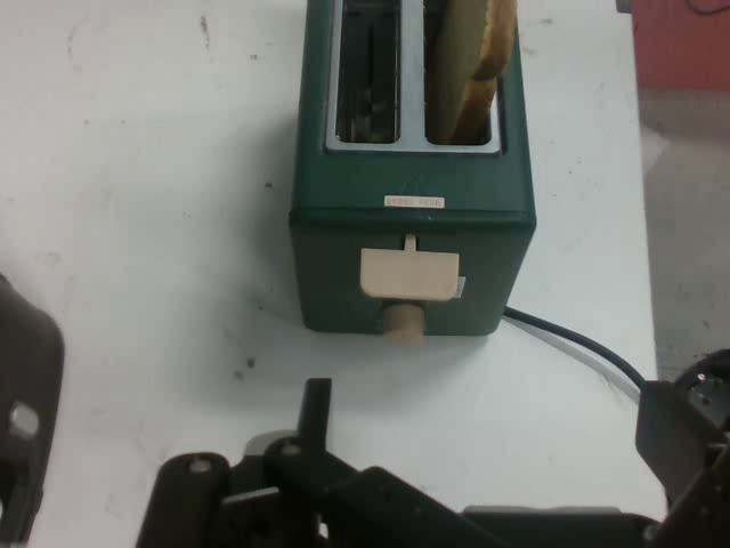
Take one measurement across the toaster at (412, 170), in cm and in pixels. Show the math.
Real size: about 12.3 cm
Edge pixels: (295, 170), (530, 170)
Size in pixels = 530 - 295 = 235 px
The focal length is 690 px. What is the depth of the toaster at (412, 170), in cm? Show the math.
Depth = focal length * real size / size in pixels = 690 * 12.3 / 235 = 36.1 cm
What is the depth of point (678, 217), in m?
1.198
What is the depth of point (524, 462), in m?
0.451
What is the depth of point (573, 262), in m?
0.517
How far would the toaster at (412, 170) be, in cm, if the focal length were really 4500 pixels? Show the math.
Depth = focal length * real size / size in pixels = 4500 * 12.3 / 235 = 235.5 cm
